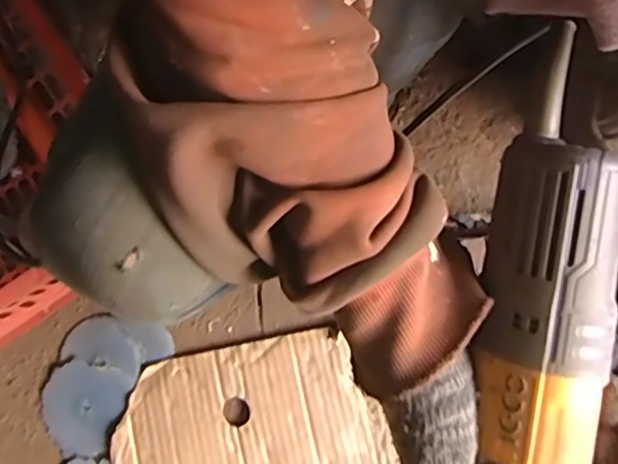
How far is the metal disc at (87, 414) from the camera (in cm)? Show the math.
Endpoints: (83, 360), (83, 458)
Physical span ≈ 9.2 cm
Apparent span = 458 - 360 = 98 px
Focal length ≈ 570 px
Distance = focal length * physical span / apparent span = 570 * 9.2 / 98 = 53.5 cm
